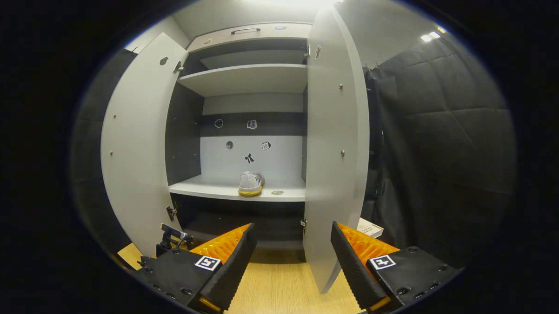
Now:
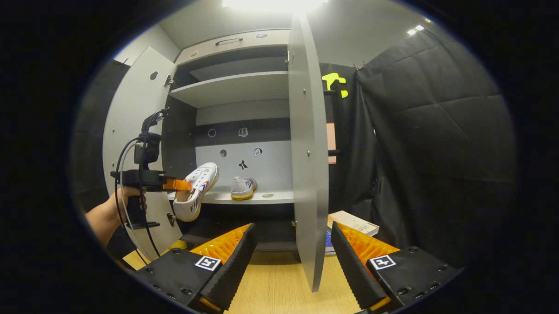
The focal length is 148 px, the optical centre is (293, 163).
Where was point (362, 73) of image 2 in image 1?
[375, 74]
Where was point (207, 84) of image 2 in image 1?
[220, 72]
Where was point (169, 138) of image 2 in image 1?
[174, 126]
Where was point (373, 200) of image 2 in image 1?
[375, 201]
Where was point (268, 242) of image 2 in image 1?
[273, 240]
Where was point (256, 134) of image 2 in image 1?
[265, 127]
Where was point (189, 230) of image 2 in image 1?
[188, 224]
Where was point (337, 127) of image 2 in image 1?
hidden
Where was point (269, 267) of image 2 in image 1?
[272, 266]
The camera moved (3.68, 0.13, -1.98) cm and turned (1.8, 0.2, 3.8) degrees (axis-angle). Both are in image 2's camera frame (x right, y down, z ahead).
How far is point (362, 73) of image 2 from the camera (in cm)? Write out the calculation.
Same point in image 1: (375, 74)
Lens distortion: too large to triangulate
Depth: about 96.3 cm
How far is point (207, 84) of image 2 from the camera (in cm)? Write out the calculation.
Same point in image 1: (220, 72)
Lens distortion: too large to triangulate
Depth: about 38.8 cm
